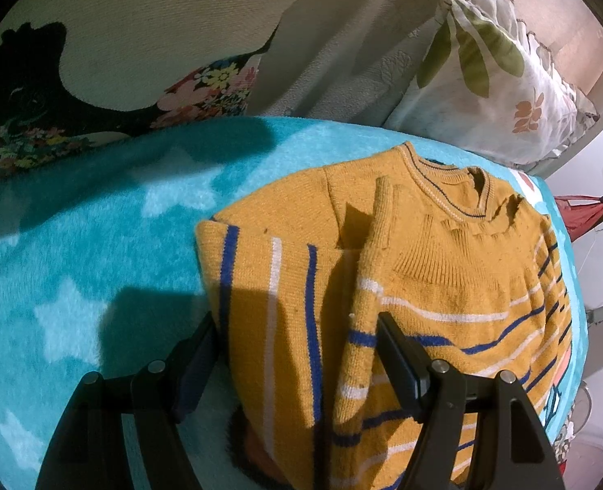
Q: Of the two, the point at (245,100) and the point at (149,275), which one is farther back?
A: The point at (245,100).
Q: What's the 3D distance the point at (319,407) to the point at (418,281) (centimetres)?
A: ~7.7 centimeters.
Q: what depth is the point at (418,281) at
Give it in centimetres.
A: ~11.8 centimeters.
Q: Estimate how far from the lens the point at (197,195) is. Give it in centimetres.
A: ~13.5 centimeters.
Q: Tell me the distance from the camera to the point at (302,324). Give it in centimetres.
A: ~10.2 centimeters.
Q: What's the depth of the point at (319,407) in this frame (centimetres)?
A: ~8.4 centimeters.
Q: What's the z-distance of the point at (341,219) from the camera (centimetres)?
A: ~14.3 centimeters.
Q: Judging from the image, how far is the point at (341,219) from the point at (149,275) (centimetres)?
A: ~11.0 centimeters.
